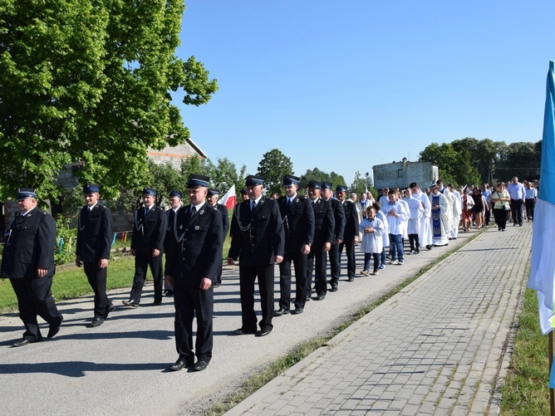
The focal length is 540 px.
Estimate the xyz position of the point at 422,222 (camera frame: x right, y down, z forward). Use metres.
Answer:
(4.55, 0.44, 17.13)

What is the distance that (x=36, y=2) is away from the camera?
18155 millimetres

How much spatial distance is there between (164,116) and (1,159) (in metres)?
6.36

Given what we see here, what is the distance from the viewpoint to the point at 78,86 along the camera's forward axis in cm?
1817

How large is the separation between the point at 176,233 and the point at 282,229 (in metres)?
1.77

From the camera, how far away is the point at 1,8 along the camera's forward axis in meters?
17.4

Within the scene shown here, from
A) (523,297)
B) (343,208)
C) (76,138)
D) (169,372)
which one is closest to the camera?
(169,372)

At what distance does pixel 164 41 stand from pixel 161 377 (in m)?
20.8

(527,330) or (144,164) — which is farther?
(144,164)

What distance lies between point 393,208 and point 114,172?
11366 mm

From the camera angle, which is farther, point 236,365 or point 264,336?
point 264,336

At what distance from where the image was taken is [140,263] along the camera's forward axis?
981 cm

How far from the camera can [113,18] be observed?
21.2m

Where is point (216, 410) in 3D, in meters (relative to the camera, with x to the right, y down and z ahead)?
(-0.53, 1.75, 4.69)

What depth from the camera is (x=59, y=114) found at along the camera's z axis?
58.9 feet

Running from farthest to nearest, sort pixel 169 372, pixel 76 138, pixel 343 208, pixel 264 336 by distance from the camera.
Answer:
1. pixel 76 138
2. pixel 343 208
3. pixel 264 336
4. pixel 169 372

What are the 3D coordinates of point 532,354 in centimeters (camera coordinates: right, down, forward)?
(265, 153, 569)

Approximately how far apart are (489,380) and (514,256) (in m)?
9.83

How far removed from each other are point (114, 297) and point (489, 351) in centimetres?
762

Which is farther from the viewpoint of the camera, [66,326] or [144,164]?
[144,164]

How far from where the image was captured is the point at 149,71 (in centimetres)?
2131

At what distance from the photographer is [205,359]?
595 cm

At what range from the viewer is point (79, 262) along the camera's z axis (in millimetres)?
8450
